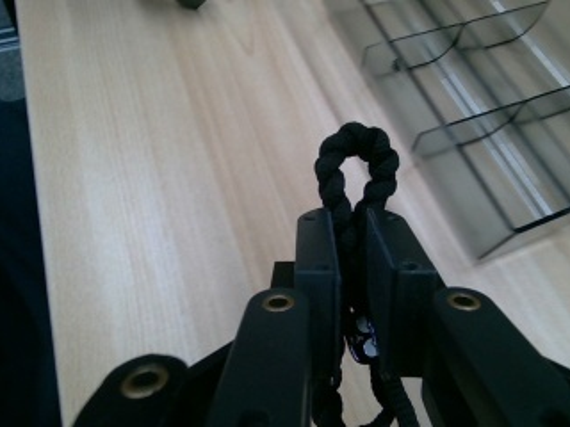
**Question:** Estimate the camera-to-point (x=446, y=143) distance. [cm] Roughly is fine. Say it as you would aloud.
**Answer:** Twenty-one centimetres

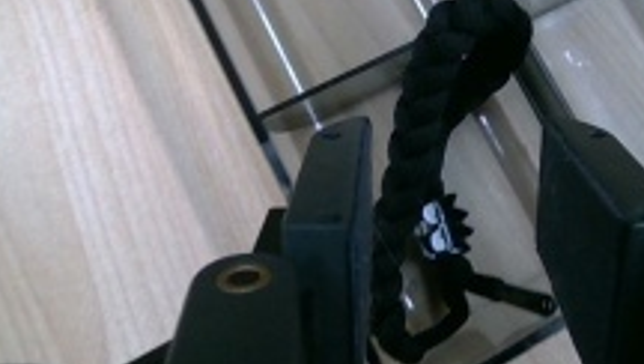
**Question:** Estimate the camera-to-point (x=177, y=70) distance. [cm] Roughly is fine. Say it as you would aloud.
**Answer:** Seventeen centimetres

